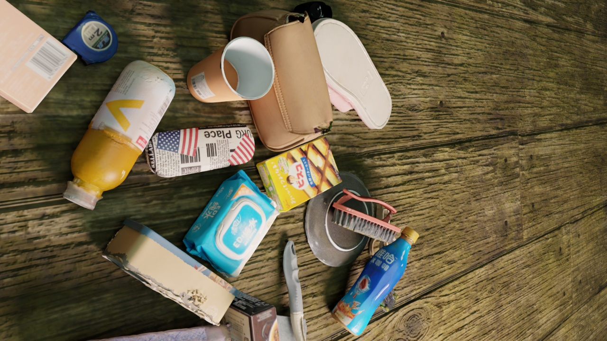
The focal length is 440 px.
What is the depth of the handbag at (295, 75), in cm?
64.2
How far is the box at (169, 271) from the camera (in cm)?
56.2
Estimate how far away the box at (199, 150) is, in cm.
62.0
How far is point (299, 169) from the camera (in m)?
0.710
